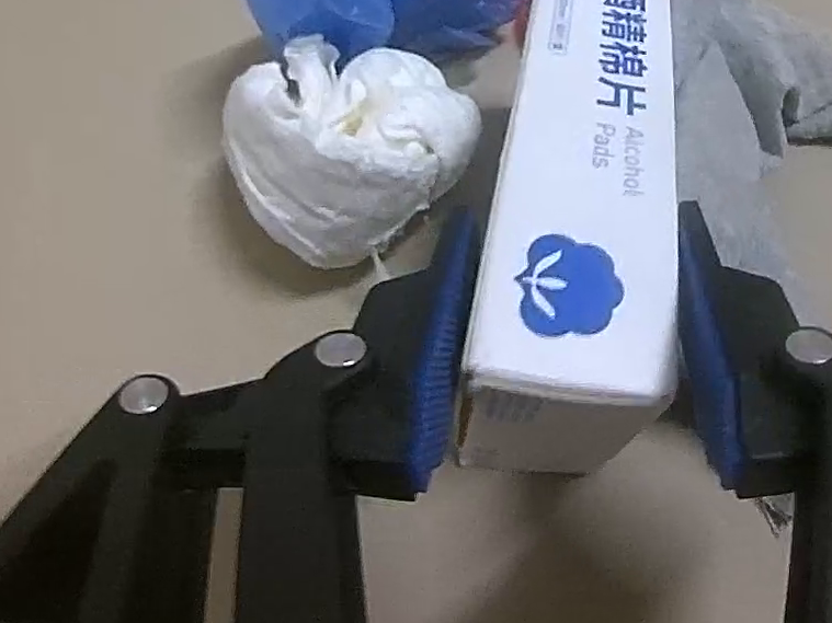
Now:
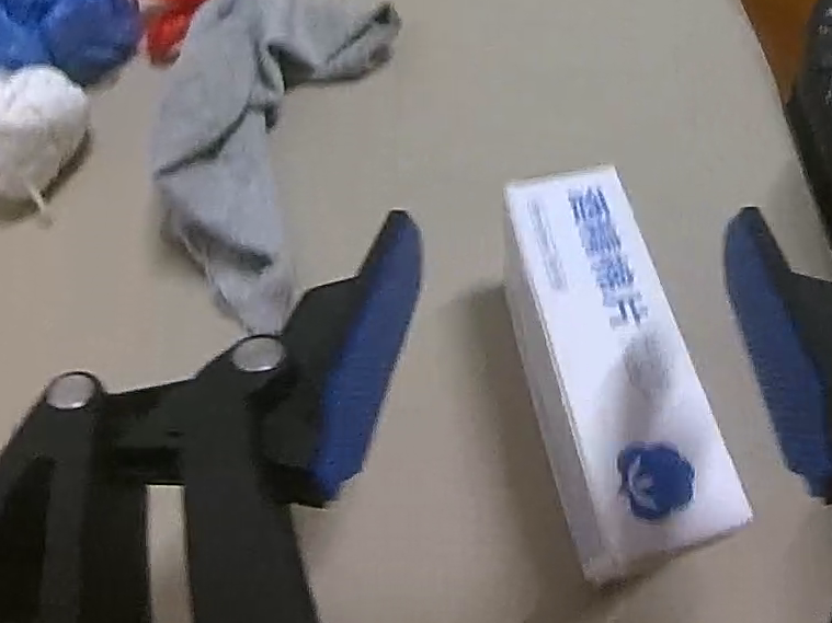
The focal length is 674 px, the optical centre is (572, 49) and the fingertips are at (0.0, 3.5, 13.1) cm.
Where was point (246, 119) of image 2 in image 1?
[757, 193]
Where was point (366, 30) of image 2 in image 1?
out of view
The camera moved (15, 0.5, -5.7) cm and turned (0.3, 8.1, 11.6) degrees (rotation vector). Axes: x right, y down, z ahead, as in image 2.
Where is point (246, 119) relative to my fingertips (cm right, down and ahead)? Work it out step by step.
In image 1: (757, 193)
Lens distortion: too large to triangulate
Depth ≈ 22.4 cm
Right of the camera ≈ -11.9 cm
Down from the camera ≈ 2.6 cm
Offset = (right, down, depth) − fingertips = (-11.9, 2.6, 22.4) − (0.0, 3.5, 13.1) = (-11.9, -0.9, 9.3) cm
If I closed now, would that point be between the fingertips? no
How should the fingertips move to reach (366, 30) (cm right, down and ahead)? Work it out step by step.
In image 1: out of view, so can't triangulate
Depth ≈ 27.1 cm
Right of the camera ≈ -8.6 cm
Down from the camera ≈ -0.8 cm
Offset = (right, down, depth) − fingertips = (-8.6, -0.8, 27.1) − (0.0, 3.5, 13.1) = (-8.6, -4.3, 14.0) cm
If I closed now, would that point be between the fingertips? no
